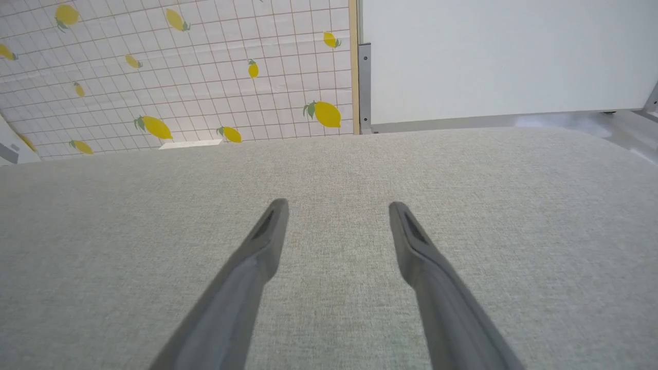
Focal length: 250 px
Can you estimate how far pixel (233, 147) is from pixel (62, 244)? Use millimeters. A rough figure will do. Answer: I'd say 187 mm.
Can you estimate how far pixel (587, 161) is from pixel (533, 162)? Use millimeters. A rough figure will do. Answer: I'd say 62 mm.
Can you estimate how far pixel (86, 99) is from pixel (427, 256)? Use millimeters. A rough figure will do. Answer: I'd say 1130 mm.
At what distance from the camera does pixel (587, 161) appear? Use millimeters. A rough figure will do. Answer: Roughly 254 mm from the viewpoint.
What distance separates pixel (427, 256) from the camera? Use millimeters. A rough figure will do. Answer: Around 78 mm.
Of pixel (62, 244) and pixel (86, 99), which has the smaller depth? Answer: Pixel (62, 244) is closest.
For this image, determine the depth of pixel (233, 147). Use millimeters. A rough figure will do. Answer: The camera is 327 mm from pixel (233, 147).
